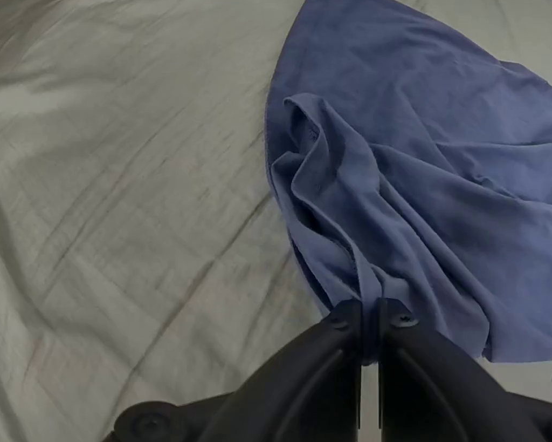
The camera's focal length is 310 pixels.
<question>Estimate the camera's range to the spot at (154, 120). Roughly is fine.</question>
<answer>19 centimeters</answer>
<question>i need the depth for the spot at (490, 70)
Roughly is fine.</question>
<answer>24 centimeters</answer>
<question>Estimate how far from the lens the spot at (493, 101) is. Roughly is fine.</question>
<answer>23 centimeters</answer>
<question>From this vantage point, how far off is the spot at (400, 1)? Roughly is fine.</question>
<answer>27 centimeters</answer>
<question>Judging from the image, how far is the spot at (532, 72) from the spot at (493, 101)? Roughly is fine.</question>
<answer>16 centimeters</answer>
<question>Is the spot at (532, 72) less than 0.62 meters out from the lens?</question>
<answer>yes</answer>
